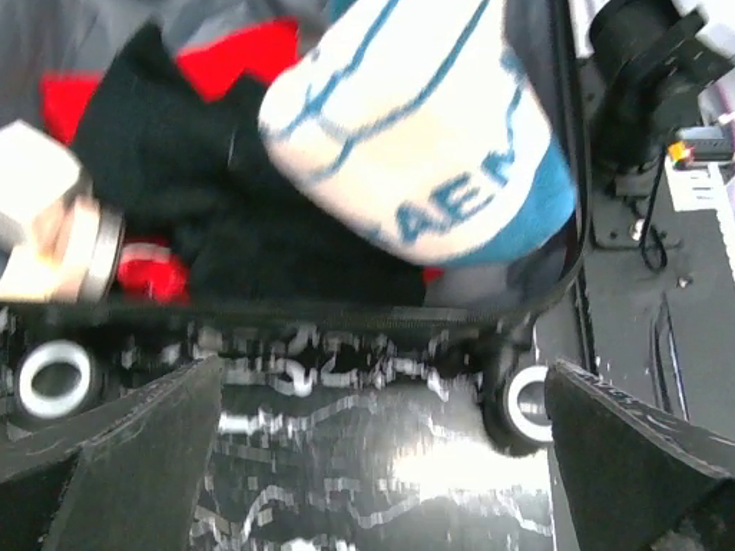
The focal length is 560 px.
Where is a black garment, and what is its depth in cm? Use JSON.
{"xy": [178, 162], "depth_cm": 33.5}
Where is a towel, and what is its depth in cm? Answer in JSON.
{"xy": [407, 123], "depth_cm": 20.9}
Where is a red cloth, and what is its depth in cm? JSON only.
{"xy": [261, 49], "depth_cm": 48.7}
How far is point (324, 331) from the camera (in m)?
0.328
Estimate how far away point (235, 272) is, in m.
0.347
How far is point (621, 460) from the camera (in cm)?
10.2
